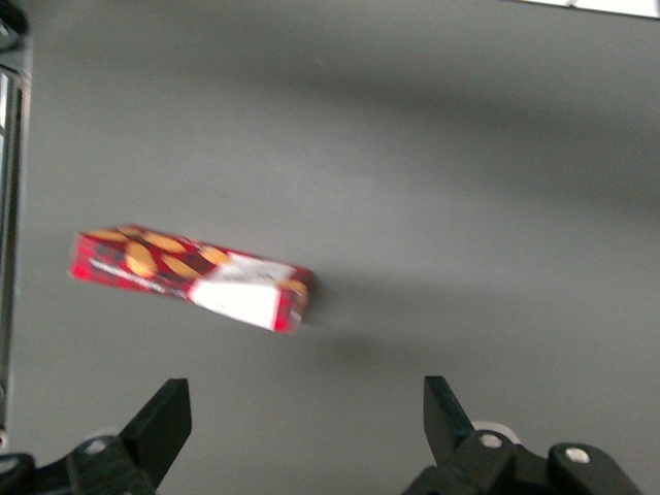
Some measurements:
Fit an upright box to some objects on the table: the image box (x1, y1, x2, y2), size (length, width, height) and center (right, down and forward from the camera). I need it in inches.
- red snack box: [70, 225, 314, 332]; [8.4, 1.8, 4.2]; [-5.0, 1.0, 16.2] in

